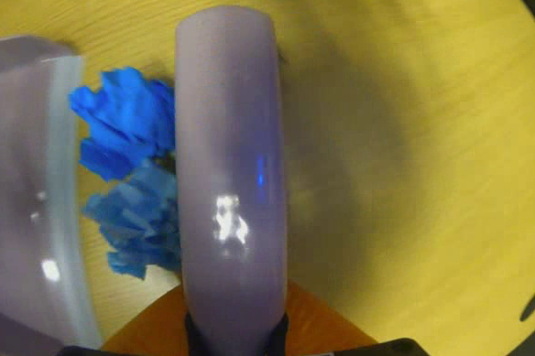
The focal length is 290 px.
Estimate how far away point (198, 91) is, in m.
0.094
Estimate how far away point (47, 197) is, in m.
0.171
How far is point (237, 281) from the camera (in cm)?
8.8
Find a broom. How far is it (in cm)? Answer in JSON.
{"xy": [230, 189], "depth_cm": 9.0}
